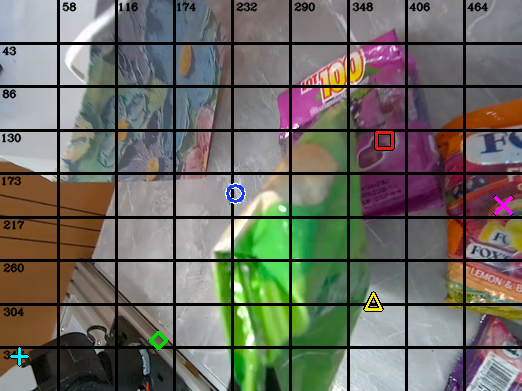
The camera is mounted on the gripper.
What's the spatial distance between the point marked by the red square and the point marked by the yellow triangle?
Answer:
14.7 centimeters
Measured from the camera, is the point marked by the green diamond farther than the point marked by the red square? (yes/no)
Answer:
Yes
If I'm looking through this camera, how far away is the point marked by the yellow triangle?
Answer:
29.4 centimeters
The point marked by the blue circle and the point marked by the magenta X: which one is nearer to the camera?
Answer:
The point marked by the magenta X
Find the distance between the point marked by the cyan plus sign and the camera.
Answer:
60.6 centimeters
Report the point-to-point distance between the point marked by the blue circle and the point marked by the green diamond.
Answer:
24.9 centimeters
